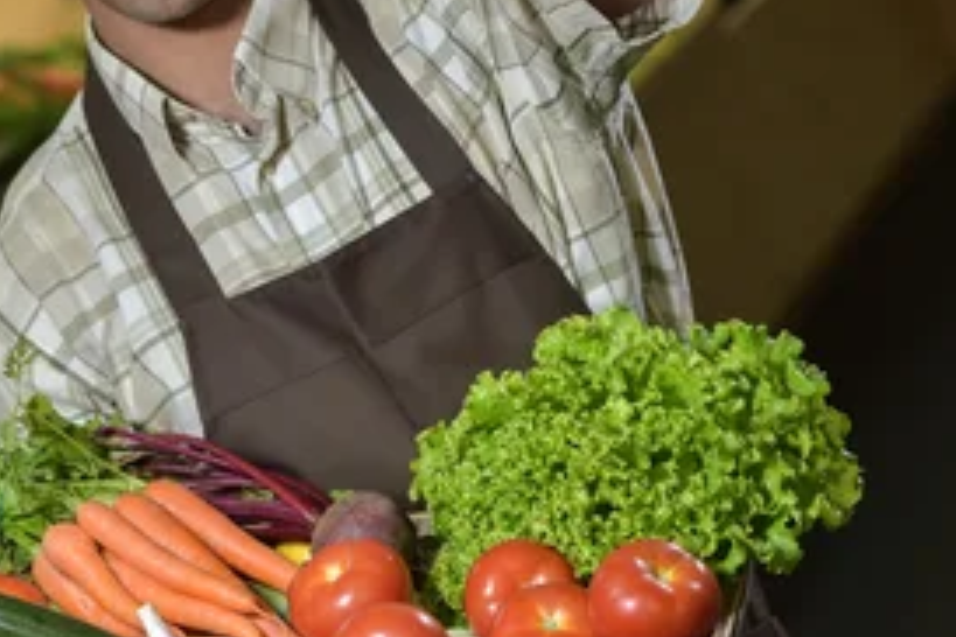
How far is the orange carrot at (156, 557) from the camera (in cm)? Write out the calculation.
Endpoints: (78, 509), (255, 612)
Actual size ≈ 18.0 cm
Size in pixels = √((255 - 78)² + (612 - 509)²) = 205 px
Focal length ≈ 2530 px
Distance = focal length × actual size / size in pixels = 2530 × 18.0 / 205 = 222.1 cm
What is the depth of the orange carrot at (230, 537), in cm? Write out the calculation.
Endpoints: (147, 486), (290, 584)
Actual size ≈ 15.5 cm
Size in pixels = √((290 - 147)² + (584 - 486)²) = 173 px
Distance = focal length × actual size / size in pixels = 2530 × 15.5 / 173 = 226.7 cm
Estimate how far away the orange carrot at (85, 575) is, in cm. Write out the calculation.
Endpoints: (48, 529), (137, 613)
Actual size ≈ 10.7 cm
Size in pixels = √((137 - 48)² + (613 - 529)²) = 122 px
Distance = focal length × actual size / size in pixels = 2530 × 10.7 / 122 = 221.9 cm
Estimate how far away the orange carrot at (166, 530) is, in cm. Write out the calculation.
Endpoints: (120, 494), (230, 578)
Actual size ≈ 12.2 cm
Size in pixels = √((230 - 120)² + (578 - 494)²) = 138 px
Distance = focal length × actual size / size in pixels = 2530 × 12.2 / 138 = 223.7 cm
